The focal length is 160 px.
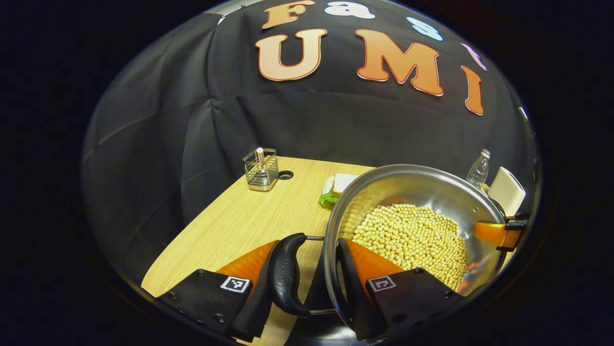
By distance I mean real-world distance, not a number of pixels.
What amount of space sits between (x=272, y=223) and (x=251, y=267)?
25.4 centimetres

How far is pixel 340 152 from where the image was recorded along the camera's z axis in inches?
26.45

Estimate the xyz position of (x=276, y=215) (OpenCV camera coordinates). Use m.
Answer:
(-0.074, 0.116, 0.353)

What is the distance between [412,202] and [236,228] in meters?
0.361

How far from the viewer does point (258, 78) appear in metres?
0.532

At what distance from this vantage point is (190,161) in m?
0.534

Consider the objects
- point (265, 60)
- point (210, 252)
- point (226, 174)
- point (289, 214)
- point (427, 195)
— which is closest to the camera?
point (427, 195)

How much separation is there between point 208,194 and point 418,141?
101.9 centimetres

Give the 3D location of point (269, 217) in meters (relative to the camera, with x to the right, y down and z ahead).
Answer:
(-0.089, 0.120, 0.346)

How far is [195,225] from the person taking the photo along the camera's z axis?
0.958ft

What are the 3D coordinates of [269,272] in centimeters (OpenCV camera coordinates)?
(-2.5, 7.5, 8.0)

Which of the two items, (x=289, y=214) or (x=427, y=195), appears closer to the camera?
(x=427, y=195)

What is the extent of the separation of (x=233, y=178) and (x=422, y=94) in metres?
0.995

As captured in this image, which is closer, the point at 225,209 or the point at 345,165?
the point at 225,209

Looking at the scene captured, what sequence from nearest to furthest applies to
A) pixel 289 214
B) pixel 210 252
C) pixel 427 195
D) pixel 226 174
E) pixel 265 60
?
pixel 427 195 → pixel 210 252 → pixel 289 214 → pixel 265 60 → pixel 226 174

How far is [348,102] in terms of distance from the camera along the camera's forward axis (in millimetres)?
520

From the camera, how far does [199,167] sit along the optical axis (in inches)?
22.89

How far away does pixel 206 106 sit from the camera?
51.6 cm

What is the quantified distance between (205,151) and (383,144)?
2.607 feet

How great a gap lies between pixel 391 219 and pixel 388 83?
54.9cm

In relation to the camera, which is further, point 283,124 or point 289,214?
point 283,124

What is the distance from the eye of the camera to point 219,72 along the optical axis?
0.472 metres

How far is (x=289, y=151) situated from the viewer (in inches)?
29.06
